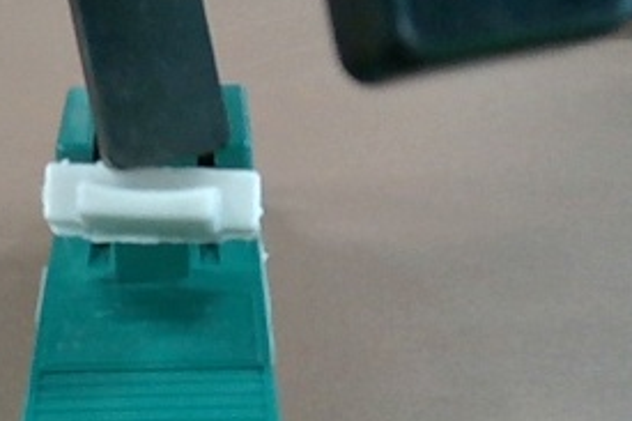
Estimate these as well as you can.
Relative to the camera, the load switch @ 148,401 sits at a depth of 15.1 cm.
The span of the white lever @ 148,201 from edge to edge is 1.3 cm.
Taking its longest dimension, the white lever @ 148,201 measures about 3.9 cm.
